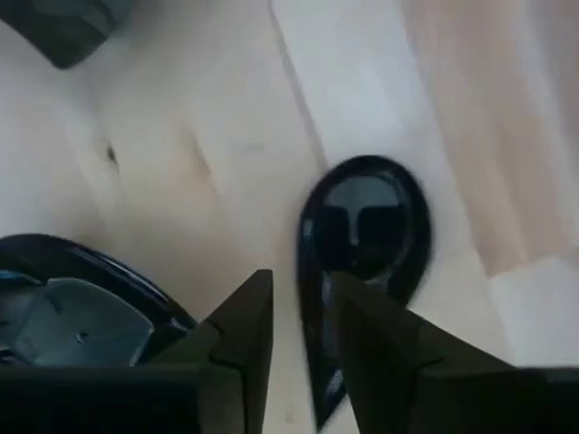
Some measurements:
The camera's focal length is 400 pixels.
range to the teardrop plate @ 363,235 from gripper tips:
0.05 m
